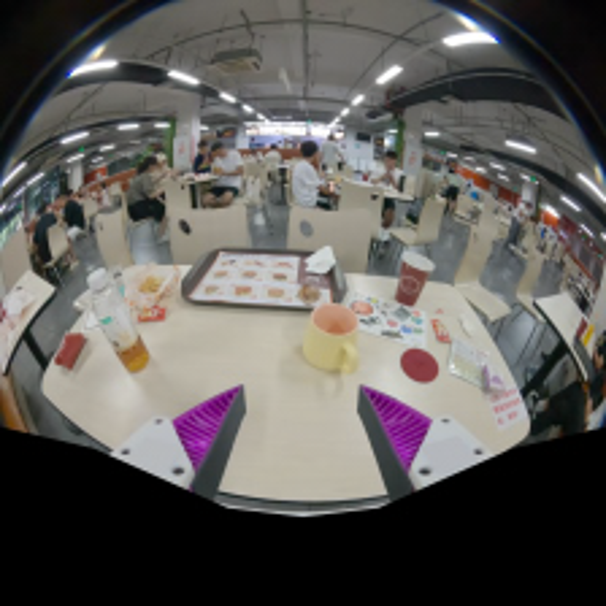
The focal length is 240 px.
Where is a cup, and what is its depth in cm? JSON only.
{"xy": [331, 336], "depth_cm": 37.0}
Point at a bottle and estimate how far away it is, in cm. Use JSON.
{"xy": [109, 307], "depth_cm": 27.9}
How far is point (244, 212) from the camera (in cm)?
86.6
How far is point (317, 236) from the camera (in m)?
0.906
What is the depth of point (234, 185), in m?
2.999
